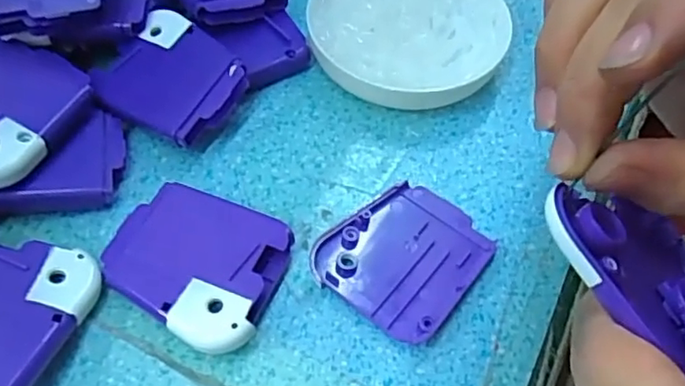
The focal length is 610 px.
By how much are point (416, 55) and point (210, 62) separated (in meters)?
0.092

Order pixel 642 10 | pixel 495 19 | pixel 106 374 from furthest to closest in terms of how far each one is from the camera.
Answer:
1. pixel 495 19
2. pixel 106 374
3. pixel 642 10

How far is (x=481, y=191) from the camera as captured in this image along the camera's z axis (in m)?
0.252

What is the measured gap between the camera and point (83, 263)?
0.216m

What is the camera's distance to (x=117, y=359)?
0.207 m

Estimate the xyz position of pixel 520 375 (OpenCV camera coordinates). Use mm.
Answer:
(61, 63, 212)

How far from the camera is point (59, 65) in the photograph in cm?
25.1

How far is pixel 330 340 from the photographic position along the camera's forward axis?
21.5 centimetres

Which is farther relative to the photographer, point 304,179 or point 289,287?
point 304,179

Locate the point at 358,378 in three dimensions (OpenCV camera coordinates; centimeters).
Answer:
(0.6, 6.3, 20.9)

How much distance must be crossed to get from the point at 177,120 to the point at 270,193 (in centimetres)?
4.6

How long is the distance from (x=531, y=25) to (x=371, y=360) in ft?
0.625

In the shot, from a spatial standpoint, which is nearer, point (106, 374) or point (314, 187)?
point (106, 374)

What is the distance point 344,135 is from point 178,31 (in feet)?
0.276

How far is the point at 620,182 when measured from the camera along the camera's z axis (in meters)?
0.146

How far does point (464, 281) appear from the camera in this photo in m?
0.225

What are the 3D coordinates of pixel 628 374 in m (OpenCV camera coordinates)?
(0.060, 0.038, 0.128)

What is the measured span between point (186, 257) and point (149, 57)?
9.5cm

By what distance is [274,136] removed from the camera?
262 mm

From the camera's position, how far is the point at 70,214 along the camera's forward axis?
0.237 metres

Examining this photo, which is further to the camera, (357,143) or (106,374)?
(357,143)

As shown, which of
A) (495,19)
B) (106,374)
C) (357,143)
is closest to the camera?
(106,374)

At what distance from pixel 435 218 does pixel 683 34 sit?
131mm
